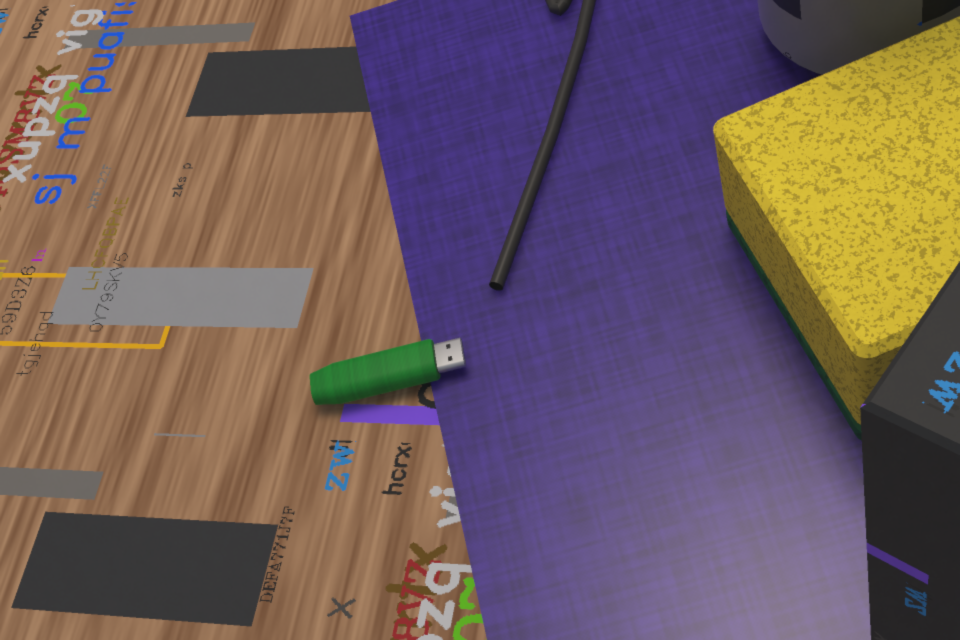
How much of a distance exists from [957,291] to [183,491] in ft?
0.78

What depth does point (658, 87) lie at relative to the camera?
0.40 m

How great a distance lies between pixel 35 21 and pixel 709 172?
0.23 m

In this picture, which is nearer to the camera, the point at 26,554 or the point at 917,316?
the point at 917,316

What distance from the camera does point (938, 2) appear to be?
0.36 metres

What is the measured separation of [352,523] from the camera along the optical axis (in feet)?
1.14

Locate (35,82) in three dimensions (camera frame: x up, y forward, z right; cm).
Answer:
(7.3, 46.2, -13.7)

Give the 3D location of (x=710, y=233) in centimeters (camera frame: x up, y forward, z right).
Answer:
(2.1, 37.0, 5.7)

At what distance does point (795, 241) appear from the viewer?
0.32 meters

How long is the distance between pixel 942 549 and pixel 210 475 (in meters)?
0.22

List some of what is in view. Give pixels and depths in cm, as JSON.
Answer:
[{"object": "plug", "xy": [385, 371], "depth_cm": 36.1}]

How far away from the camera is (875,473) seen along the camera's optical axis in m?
0.17

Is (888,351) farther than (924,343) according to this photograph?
Yes

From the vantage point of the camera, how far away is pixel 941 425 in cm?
15.9

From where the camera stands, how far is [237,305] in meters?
0.39

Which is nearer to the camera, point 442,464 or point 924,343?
point 924,343

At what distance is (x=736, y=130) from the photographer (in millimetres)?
338

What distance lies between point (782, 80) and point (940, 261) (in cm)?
10.1
